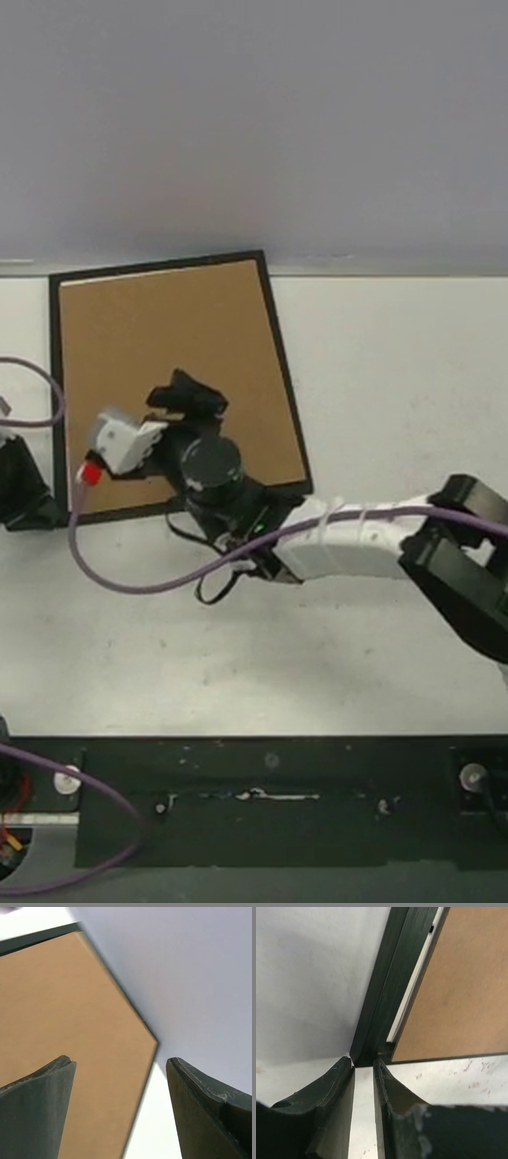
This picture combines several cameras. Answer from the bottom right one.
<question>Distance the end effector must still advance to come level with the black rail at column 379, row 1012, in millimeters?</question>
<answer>15 mm</answer>
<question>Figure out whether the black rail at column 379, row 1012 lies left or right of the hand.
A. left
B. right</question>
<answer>B</answer>
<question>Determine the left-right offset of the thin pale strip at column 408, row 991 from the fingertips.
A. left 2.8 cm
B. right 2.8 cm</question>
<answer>B</answer>
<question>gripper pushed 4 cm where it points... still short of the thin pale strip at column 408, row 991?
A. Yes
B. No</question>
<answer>B</answer>
